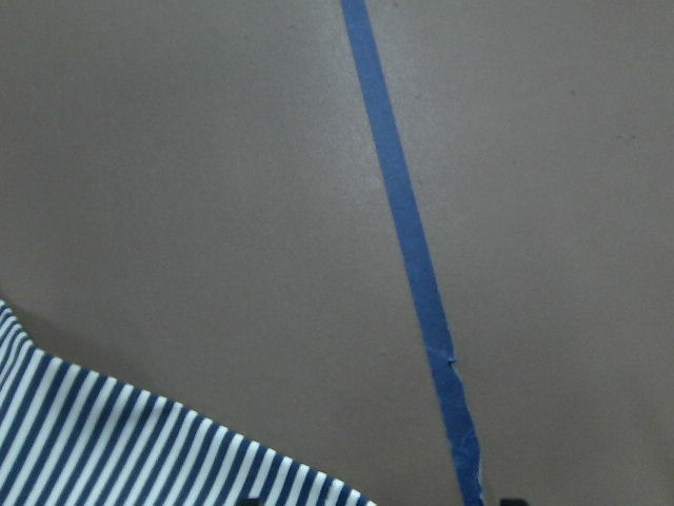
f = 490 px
| pixel (194, 164) depth (from camera) | 0.197 m |
| pixel (187, 135) camera depth | 0.200 m |
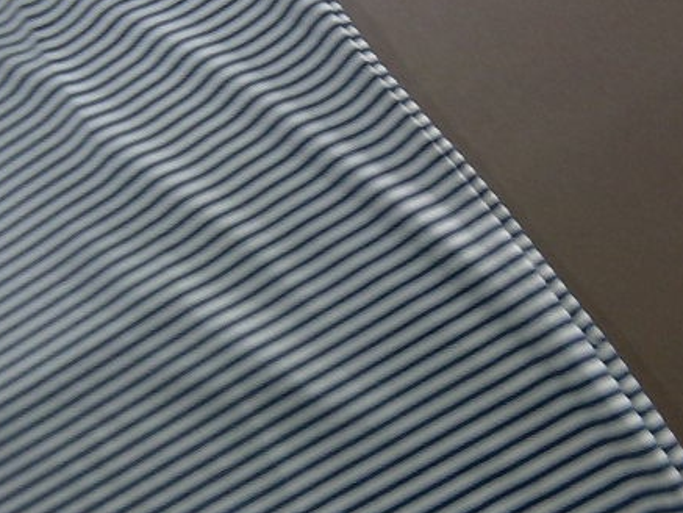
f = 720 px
| pixel (408, 146) depth (from camera) | 0.257 m |
| pixel (213, 0) camera depth | 0.286 m |
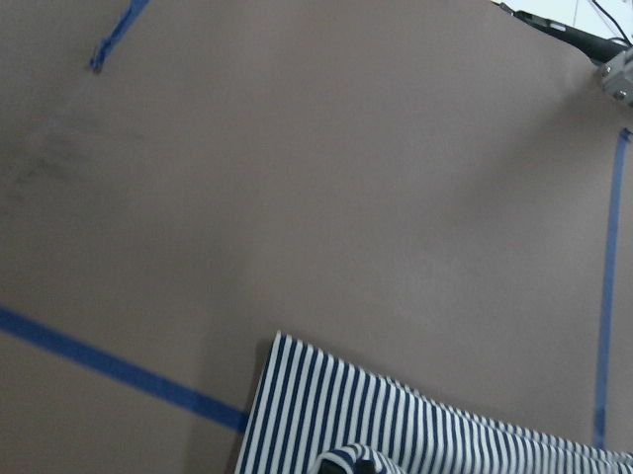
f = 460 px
| pixel (65, 329) depth (from camera) | 0.235 m |
| pixel (168, 93) camera depth | 0.295 m |
